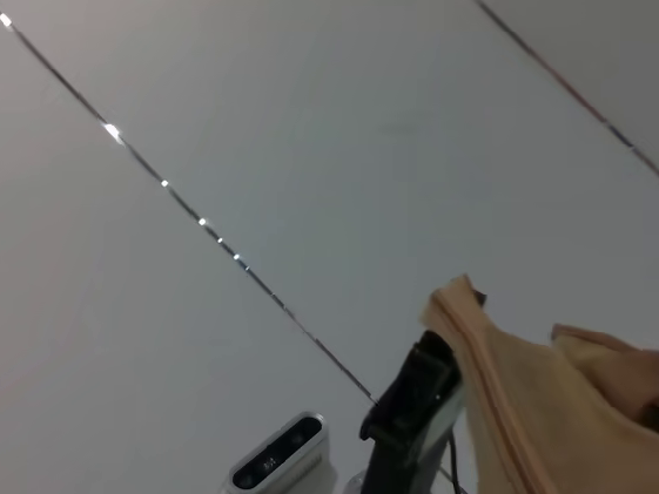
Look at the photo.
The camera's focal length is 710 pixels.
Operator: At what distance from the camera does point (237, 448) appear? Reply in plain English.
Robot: Approximately 76.3 centimeters.
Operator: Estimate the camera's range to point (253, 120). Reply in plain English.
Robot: 79.6 centimeters, roughly.
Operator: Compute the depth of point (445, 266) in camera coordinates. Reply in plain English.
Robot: The camera is 77.4 centimeters from point (445, 266).
